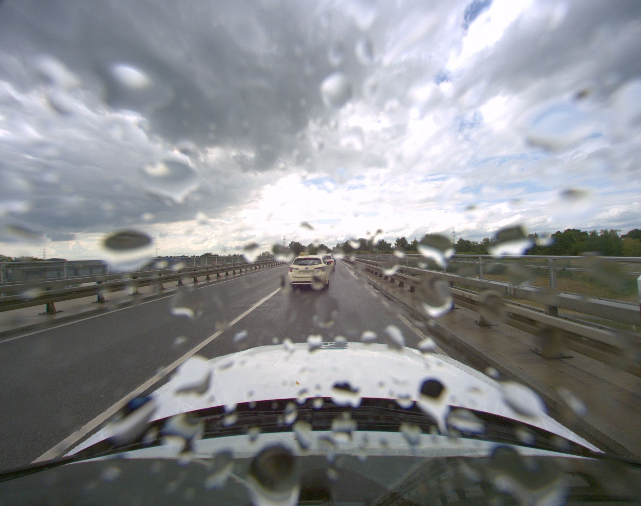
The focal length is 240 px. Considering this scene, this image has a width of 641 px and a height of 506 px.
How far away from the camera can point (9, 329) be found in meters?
4.90

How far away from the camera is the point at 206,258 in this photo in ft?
66.8

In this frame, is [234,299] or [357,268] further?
[357,268]

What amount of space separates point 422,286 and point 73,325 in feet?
27.9

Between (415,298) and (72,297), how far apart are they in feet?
31.3

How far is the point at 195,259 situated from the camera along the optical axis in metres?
18.7

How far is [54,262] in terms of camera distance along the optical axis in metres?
9.08

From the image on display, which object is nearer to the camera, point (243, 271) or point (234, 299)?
point (234, 299)

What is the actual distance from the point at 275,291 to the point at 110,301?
527 centimetres

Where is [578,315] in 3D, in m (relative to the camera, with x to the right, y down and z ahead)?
(30.24, 7.58, 28.59)

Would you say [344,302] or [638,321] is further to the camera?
[638,321]

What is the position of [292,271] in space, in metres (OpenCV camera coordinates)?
(-1.34, 0.79, 9.76)

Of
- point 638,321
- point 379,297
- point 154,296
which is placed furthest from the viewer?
point 638,321

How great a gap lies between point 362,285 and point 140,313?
7.97 meters

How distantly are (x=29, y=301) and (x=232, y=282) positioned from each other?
299 inches

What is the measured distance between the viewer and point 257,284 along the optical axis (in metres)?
12.0

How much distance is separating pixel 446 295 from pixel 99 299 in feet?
33.3

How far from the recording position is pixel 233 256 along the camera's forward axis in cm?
2615

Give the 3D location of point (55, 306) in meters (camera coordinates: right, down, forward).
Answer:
(-8.01, 1.61, 7.13)

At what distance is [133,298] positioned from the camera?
816 centimetres

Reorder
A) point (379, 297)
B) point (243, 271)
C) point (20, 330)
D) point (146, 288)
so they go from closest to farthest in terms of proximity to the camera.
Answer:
1. point (20, 330)
2. point (379, 297)
3. point (146, 288)
4. point (243, 271)

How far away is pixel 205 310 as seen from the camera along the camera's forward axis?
644 cm

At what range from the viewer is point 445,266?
27.1 ft
